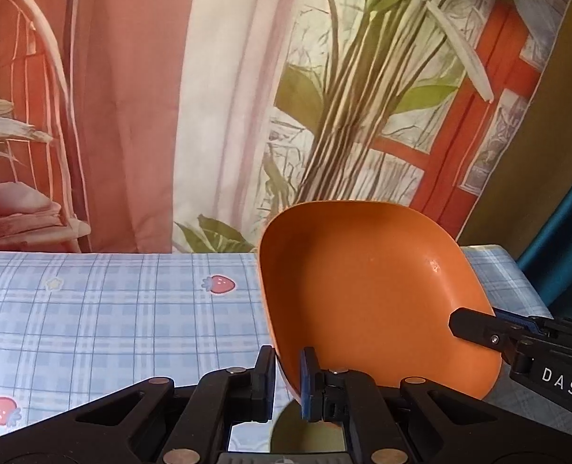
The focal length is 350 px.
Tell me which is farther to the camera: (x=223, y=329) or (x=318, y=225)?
(x=223, y=329)

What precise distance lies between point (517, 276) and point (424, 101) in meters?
0.301

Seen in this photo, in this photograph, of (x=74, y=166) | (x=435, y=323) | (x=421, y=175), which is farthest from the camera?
(x=421, y=175)

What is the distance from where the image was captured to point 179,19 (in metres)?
0.264

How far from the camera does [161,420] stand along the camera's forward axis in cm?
7.5

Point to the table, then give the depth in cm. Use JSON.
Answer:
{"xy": [94, 315], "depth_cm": 26.8}

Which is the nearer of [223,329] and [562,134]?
[223,329]

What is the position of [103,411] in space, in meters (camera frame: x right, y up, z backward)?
(-0.045, -0.042, -0.069)

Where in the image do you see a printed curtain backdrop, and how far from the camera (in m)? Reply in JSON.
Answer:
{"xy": [245, 94], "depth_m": 0.330}

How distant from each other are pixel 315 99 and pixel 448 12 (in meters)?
0.171

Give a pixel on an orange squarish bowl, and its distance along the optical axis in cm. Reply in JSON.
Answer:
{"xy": [367, 297], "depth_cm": 21.2}

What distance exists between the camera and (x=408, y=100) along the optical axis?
0.346 metres

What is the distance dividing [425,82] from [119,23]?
0.306 meters

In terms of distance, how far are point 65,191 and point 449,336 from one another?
0.422 metres

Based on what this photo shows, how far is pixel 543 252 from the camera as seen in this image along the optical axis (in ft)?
1.815

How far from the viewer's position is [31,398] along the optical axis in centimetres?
19.6

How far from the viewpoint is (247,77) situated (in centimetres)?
31.7

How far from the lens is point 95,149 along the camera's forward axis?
33.9 centimetres

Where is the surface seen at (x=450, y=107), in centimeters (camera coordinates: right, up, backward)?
(18.5, 14.6, -35.4)

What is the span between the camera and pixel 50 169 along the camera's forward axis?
0.338 m
